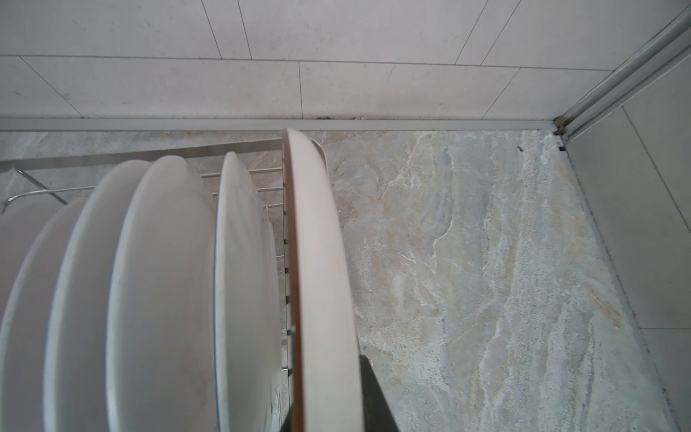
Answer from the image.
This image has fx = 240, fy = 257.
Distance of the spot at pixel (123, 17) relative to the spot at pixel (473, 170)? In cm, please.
about 46.7 cm
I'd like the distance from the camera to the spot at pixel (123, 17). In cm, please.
about 26.3 cm
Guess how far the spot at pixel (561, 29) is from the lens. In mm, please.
about 298 mm
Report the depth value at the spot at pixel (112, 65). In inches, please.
about 12.1 in
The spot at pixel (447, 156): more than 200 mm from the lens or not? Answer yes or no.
yes
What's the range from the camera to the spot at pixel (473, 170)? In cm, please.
about 36.3 cm
